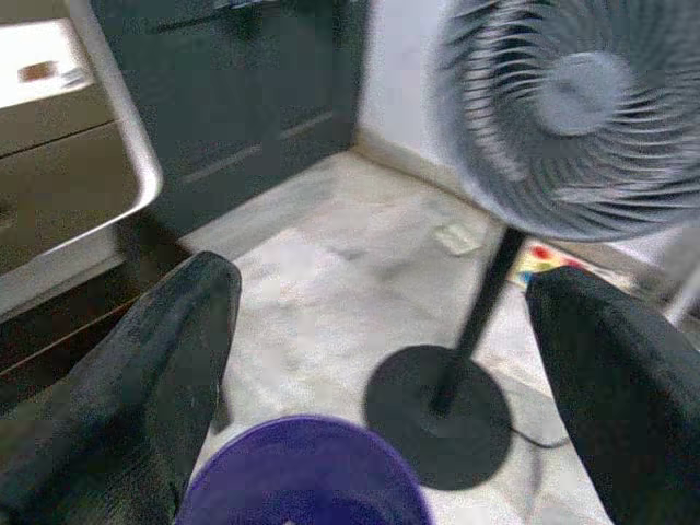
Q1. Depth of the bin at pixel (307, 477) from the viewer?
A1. About 59.9 centimeters.

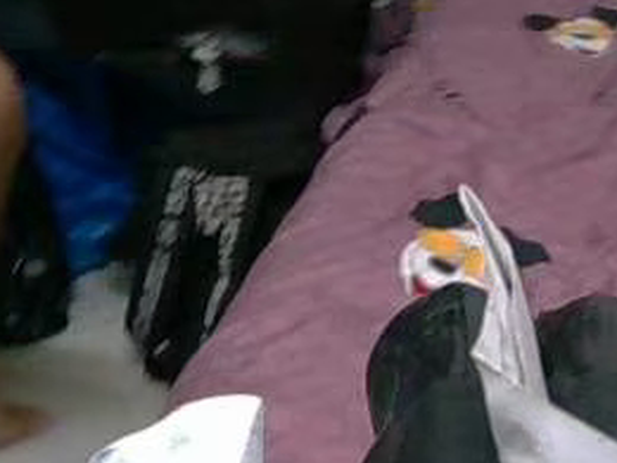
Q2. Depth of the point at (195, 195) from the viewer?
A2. About 114.1 centimeters.

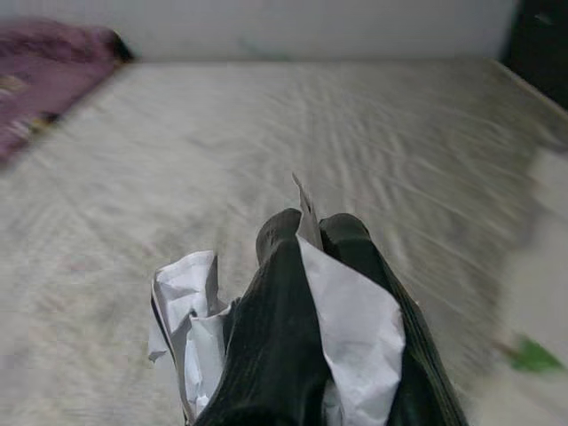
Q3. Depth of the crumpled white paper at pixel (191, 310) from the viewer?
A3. About 8.1 centimeters.

